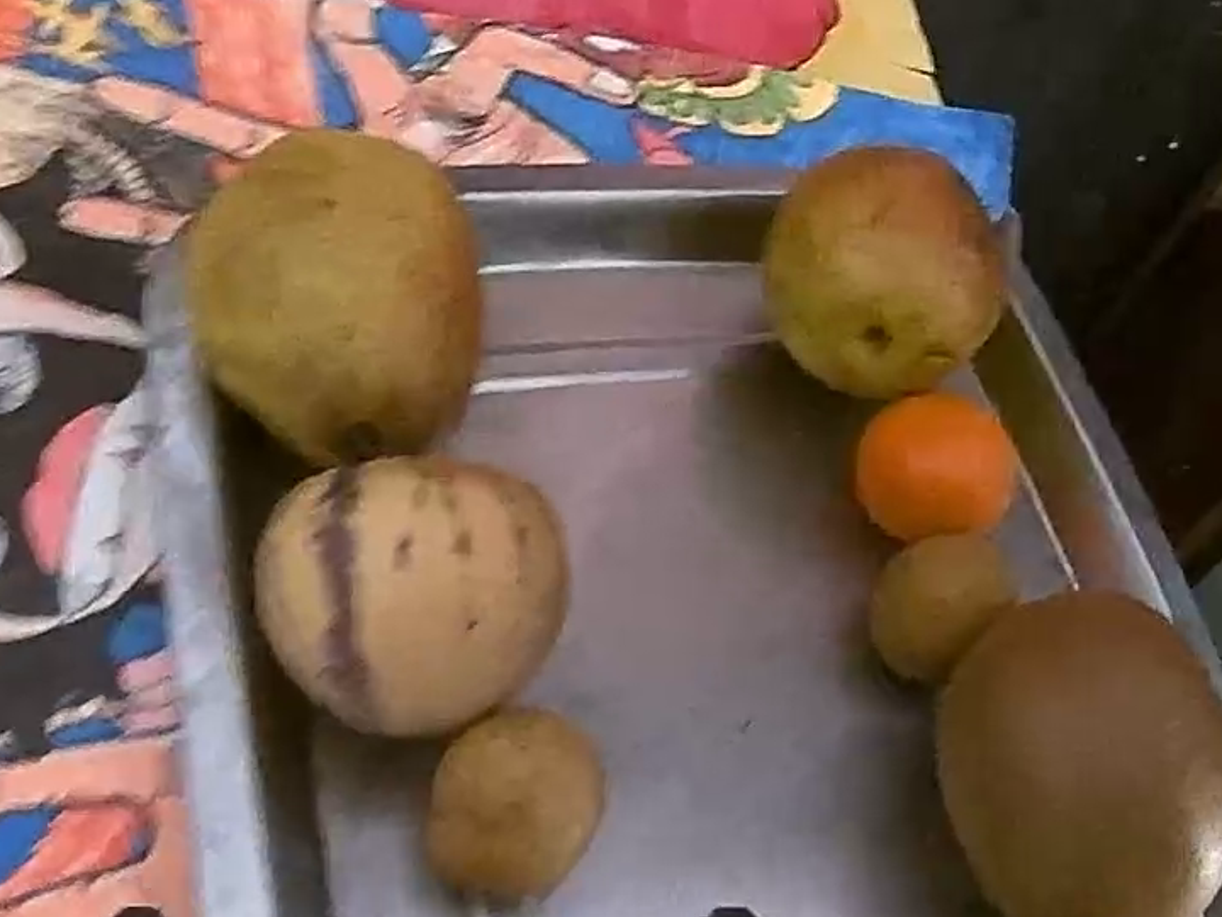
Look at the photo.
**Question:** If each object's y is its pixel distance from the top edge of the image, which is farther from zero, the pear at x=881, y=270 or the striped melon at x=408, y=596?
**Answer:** the striped melon

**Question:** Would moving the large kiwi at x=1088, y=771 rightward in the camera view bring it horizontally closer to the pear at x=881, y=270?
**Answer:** no

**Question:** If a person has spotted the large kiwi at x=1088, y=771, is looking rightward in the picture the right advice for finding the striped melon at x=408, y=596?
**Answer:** no

